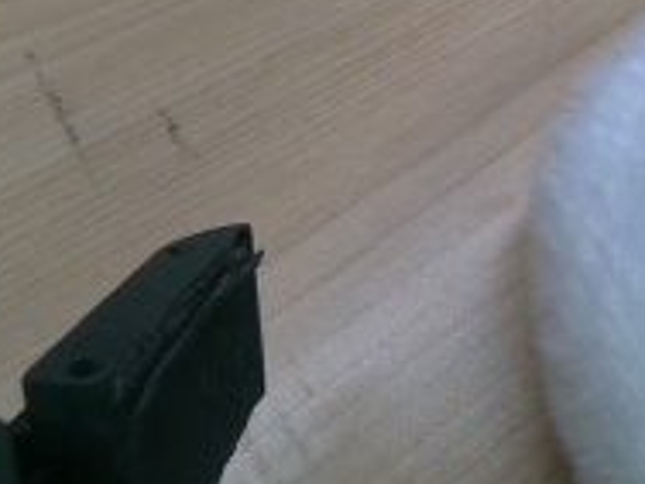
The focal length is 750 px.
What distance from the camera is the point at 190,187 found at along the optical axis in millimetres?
181

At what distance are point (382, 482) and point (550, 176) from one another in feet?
0.259

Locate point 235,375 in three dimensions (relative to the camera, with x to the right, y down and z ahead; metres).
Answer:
(-0.010, 0.016, 0.093)

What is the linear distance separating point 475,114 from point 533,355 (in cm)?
6.0

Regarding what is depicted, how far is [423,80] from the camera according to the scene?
183mm

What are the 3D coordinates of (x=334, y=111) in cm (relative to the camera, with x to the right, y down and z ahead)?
(0.4, -3.2, 18.3)

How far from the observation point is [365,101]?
183mm

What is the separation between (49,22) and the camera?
0.199 meters

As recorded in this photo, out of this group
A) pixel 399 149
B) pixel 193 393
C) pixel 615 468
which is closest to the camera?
pixel 193 393

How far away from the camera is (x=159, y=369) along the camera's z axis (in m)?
0.076

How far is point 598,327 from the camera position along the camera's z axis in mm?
158

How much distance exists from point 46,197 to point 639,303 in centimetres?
13.8

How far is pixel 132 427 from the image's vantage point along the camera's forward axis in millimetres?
72

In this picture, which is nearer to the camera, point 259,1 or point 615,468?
point 615,468

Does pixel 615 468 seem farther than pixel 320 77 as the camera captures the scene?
No

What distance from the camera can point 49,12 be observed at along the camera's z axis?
201 mm

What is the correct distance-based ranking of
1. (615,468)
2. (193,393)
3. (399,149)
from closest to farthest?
1. (193,393)
2. (615,468)
3. (399,149)

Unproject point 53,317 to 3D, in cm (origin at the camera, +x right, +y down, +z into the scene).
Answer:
(-5.7, 1.6, 17.4)

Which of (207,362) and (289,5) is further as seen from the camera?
(289,5)

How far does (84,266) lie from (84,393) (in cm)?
11.3

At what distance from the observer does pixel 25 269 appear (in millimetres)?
178

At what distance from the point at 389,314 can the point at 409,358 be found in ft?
0.036

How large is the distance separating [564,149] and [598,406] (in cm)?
6.1
